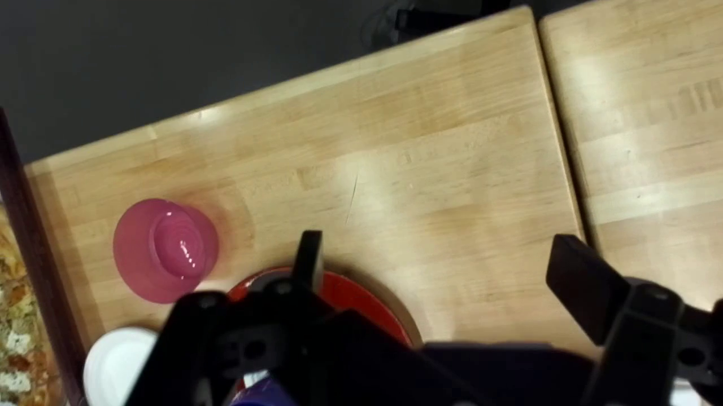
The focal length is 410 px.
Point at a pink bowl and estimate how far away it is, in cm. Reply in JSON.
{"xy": [164, 238], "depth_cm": 50.1}
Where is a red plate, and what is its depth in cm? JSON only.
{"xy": [345, 295], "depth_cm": 43.6}
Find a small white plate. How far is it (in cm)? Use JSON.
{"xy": [121, 348], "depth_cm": 51.7}
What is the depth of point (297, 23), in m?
1.286
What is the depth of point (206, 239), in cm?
45.9
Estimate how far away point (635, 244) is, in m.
0.388
